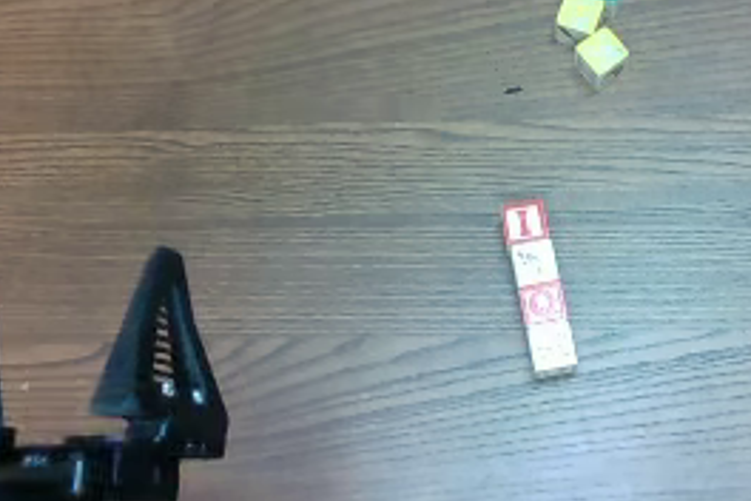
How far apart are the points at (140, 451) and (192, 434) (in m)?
0.031
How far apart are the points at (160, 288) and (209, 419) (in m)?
0.059
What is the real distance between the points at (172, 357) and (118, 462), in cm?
4.7
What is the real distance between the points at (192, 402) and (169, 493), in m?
0.038
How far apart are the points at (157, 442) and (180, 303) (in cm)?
5.9
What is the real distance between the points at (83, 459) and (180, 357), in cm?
6.6
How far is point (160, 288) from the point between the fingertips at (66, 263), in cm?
5.2
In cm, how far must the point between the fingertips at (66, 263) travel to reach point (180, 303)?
5.9
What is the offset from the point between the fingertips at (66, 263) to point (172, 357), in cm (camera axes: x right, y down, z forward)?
5.2, 3.8, -2.3
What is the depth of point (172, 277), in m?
0.553
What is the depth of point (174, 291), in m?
0.552
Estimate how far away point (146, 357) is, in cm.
51.3
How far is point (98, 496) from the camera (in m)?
0.532
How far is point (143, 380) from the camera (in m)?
0.503
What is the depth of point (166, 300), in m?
0.549
